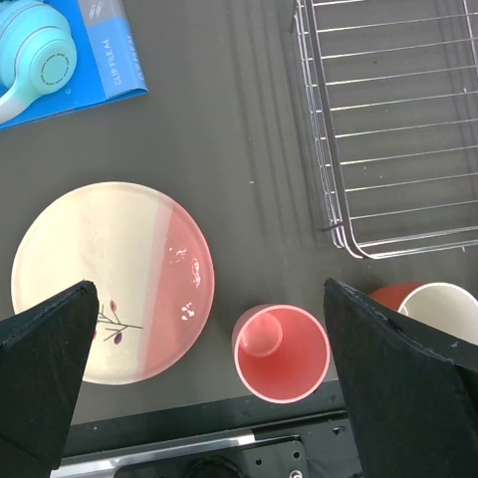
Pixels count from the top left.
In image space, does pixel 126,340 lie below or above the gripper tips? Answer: Below
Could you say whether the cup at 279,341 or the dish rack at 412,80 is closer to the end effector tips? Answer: The cup
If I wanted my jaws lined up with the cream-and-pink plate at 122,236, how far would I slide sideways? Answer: Left: 9.1 centimeters
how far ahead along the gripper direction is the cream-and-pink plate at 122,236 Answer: 18.6 centimeters
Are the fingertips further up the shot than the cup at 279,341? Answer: Yes
